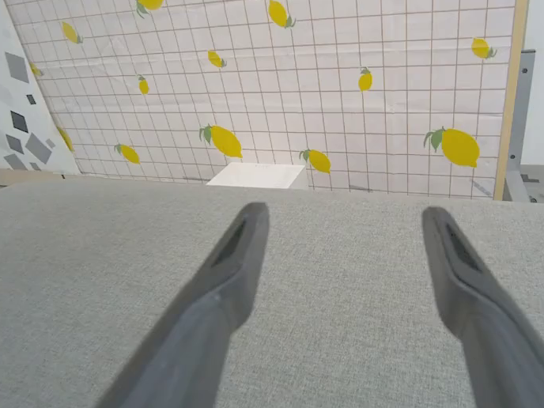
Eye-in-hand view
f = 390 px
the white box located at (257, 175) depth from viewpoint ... 990 mm
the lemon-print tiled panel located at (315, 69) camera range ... 851 mm
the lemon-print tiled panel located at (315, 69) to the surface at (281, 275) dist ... 656 mm
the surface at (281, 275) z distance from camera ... 306 mm
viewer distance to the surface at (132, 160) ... 1242 mm
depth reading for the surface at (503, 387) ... 59 mm
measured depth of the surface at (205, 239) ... 371 mm
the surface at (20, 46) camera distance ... 1165 mm
